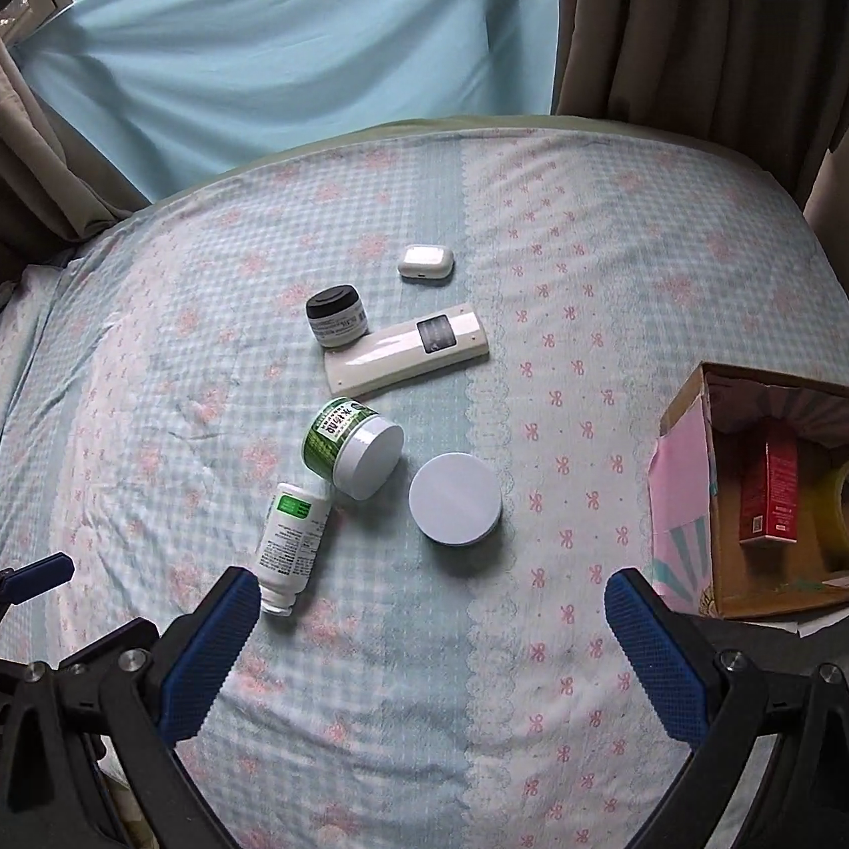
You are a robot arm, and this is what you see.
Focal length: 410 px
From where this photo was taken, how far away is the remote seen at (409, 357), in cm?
36.7 centimetres.
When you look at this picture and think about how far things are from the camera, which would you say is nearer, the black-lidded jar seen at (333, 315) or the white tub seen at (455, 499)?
The white tub.
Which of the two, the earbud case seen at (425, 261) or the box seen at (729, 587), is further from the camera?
The earbud case.
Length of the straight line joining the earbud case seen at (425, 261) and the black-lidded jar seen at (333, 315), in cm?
12.0 centimetres.
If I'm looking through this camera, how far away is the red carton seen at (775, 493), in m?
0.244 metres.
